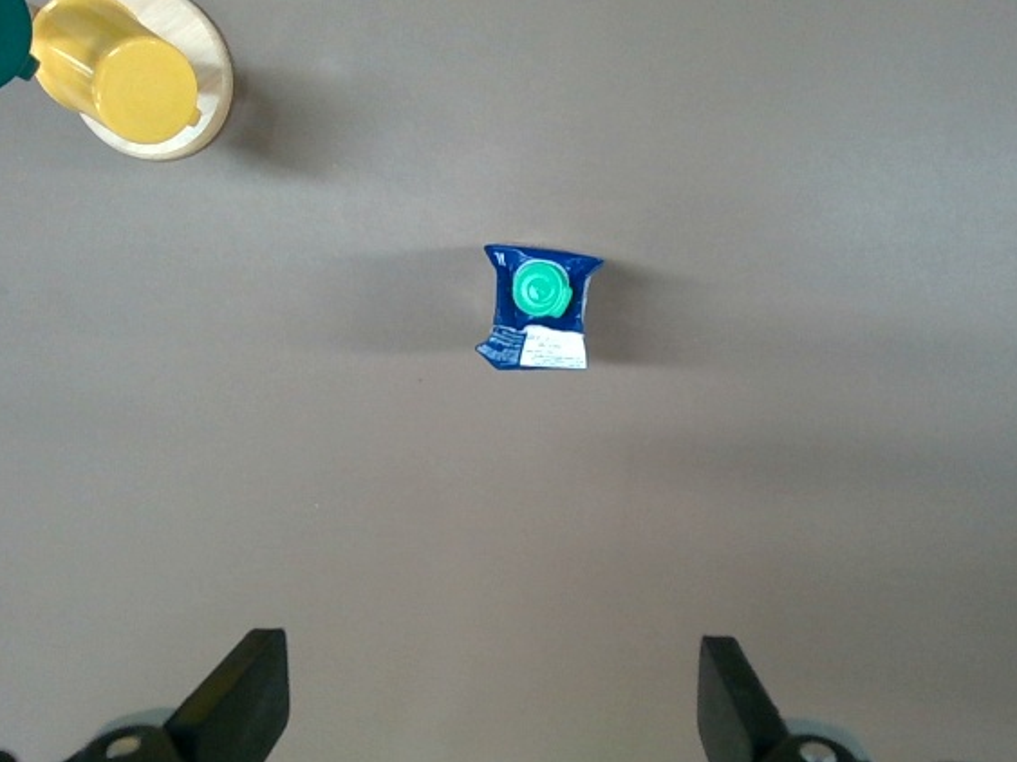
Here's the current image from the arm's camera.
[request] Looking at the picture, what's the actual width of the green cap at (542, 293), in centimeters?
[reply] About 3.2 centimeters, judging by the image.
